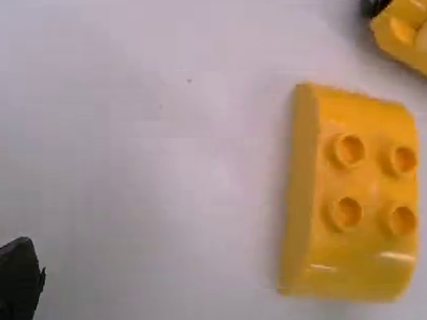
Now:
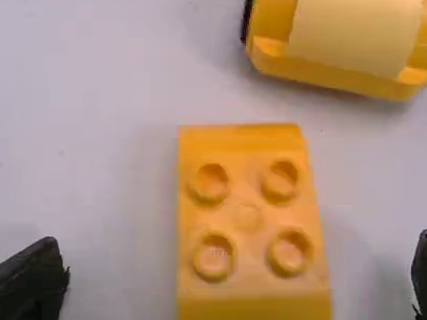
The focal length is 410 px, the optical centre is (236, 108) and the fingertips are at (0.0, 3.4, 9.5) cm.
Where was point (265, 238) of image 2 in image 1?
[381, 205]
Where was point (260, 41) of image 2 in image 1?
[396, 24]
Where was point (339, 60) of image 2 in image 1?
out of view
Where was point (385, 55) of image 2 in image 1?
out of view
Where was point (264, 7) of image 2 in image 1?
out of view
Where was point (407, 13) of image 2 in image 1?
out of view
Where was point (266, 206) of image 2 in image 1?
[383, 178]
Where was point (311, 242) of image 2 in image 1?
[414, 216]
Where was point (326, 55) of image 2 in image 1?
out of view
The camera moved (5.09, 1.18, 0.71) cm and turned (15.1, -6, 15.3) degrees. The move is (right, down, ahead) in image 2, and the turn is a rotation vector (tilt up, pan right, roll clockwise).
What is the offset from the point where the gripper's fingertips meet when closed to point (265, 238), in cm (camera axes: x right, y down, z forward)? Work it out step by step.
Match in image 1: (381, 205)
Lens distortion: small
With the camera's turn undone = (381, 205) rotated by (-15.1, 6, -15.3) degrees = (487, 280)
Shift in x = 487 - 265 = 222 px
Pixels from centre = 487 - 236 = 251 px
Depth = (focal length · move right - pixels from centre · move ahead) / shift = (410 · 5.09 - 251 · 0.71) / 222 = (2086.9 - 178.21) / 222 = 1908.69 / 222 = 8.6 cm
Right of the camera = (x - centre x) · depth / focal length = (265 - 236) · 8.6 / 410 = 0.6 cm
Down from the camera = (y - centre y) · depth / focal length = (238 - 108) · 8.6 / 410 = 2.7 cm
Offset = (right, down, depth) - fingertips = (0.6, 2.7, 8.6) - (0.0, 3.4, 9.5) = (0.6, -0.7, -0.9) cm
Between the fingers? maybe
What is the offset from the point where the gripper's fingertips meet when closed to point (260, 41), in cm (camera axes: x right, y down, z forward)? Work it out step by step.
Match in image 1: (396, 24)
Lens distortion: small
With the camera's turn undone = (396, 24) rotated by (-15.1, 6, -15.3) degrees = (427, 85)
Shift in x = 427 - 260 = 167 px
Pixels from centre = 427 - 236 = 191 px
Depth = (focal length · move right - pixels from centre · move ahead) / shift = (410 · 5.09 - 191 · 0.71) / 167 = (2086.9 - 135.61) / 167 = 1951.29 / 167 = 11.7 cm
Right of the camera = (x - centre x) · depth / focal length = (260 - 236) · 11.7 / 410 = 0.7 cm
Down from the camera = (y - centre y) · depth / focal length = (41 - 108) · 11.7 / 410 = -1.9 cm
Offset = (right, down, depth) - fingertips = (0.7, -1.9, 11.7) - (0.0, 3.4, 9.5) = (0.7, -5.3, 2.2) cm
Between the fingers? no
